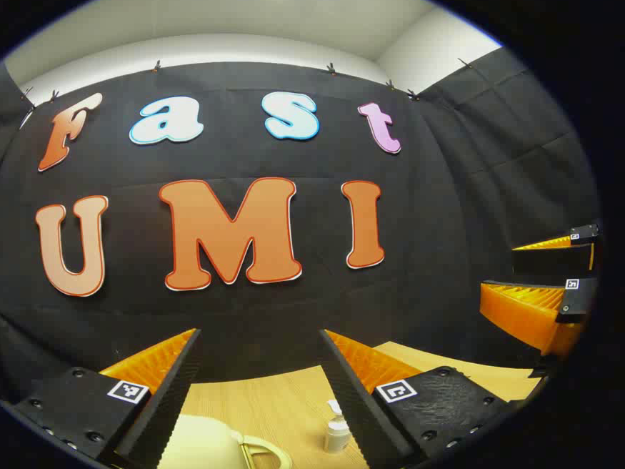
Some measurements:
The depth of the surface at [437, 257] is 0.626 m.
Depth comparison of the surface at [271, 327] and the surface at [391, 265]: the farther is the surface at [391, 265].
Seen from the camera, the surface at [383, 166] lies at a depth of 0.630 m.
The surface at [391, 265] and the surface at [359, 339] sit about 0.252 m from each other.
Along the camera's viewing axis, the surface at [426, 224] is 0.647 m out.
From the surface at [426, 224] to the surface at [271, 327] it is 0.551 m.
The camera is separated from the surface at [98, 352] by 0.330 m.
